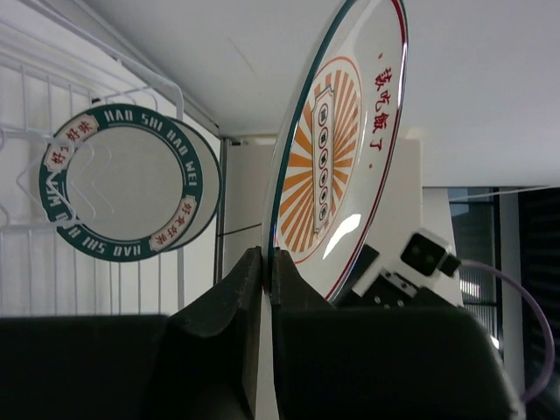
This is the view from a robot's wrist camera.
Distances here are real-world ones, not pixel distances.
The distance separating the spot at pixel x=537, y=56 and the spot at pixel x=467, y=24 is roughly 16.8 cm.
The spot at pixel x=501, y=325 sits 313.3 cm from the camera.
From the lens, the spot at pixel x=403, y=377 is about 3.0 cm away.
